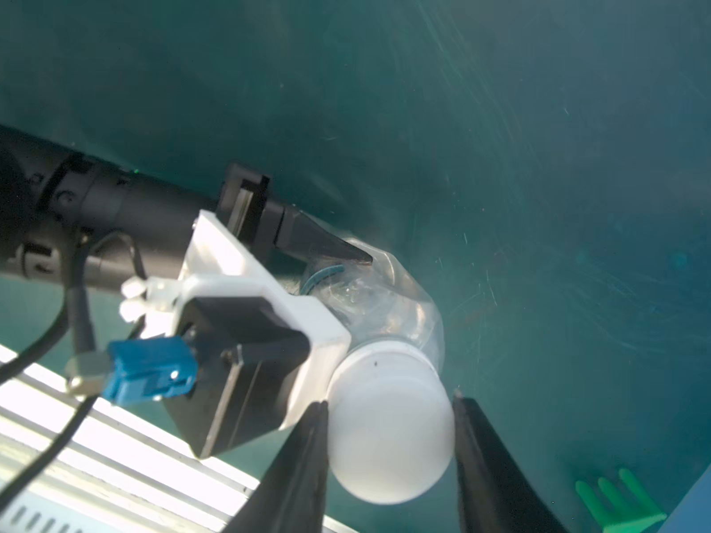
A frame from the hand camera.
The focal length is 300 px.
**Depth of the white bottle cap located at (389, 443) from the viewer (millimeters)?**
The white bottle cap located at (389, 443) sits about 91 millimeters away.

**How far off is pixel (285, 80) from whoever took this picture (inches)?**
8.5 inches from the camera.

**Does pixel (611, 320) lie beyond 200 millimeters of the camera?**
yes

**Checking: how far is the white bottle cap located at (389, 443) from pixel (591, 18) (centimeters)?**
Somewhere around 33.4 centimeters.

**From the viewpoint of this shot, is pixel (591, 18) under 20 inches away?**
yes

